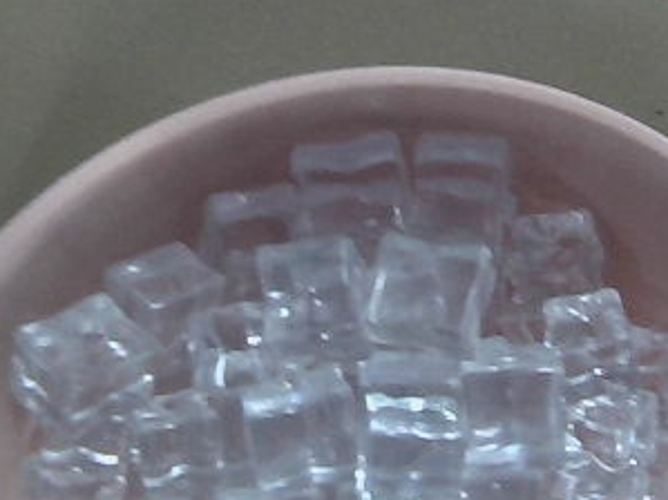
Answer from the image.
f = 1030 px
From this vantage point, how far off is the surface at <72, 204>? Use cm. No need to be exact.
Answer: Its depth is about 19 cm.
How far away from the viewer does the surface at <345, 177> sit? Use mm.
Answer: I'd say 231 mm.
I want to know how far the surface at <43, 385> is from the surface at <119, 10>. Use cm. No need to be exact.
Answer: Roughly 11 cm in a straight line.
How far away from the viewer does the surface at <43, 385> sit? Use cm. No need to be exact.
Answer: The depth is 23 cm.
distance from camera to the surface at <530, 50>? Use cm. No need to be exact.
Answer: Around 29 cm.
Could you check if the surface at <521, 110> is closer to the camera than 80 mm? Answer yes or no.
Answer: No
